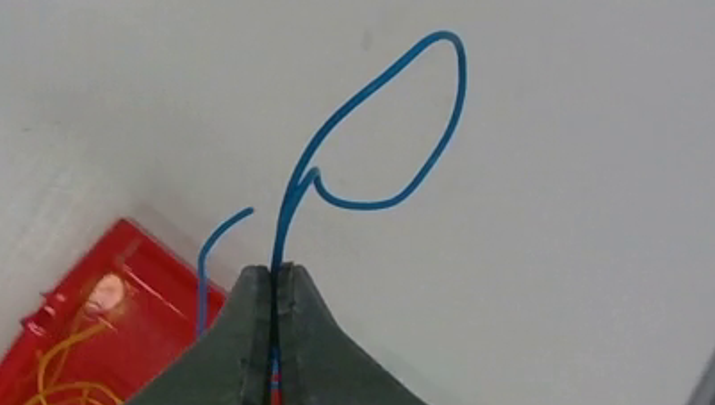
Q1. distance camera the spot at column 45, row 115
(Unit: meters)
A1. 0.406

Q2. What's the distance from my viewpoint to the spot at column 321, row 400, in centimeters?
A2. 8.2

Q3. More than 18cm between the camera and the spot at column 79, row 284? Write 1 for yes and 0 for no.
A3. 1

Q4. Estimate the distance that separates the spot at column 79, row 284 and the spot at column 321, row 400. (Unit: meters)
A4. 0.296

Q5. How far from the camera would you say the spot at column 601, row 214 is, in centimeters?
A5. 48.8

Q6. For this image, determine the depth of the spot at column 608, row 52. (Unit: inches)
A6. 19.4

